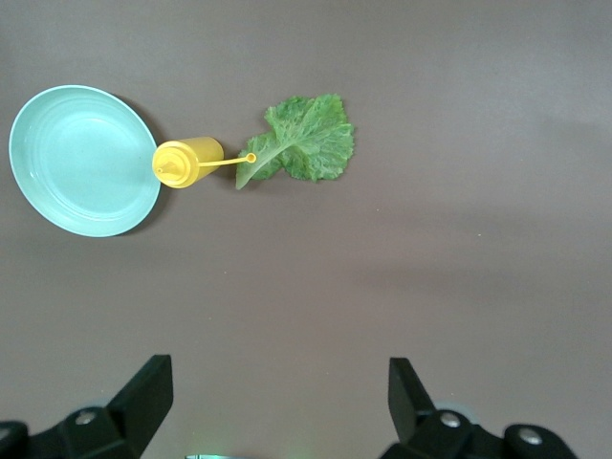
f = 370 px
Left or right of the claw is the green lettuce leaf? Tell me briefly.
Confirmed: right.
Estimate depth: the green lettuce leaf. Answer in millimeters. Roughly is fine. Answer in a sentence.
I'd estimate 484 millimetres.
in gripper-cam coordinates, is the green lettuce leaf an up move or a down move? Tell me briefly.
Up, in its own frame.
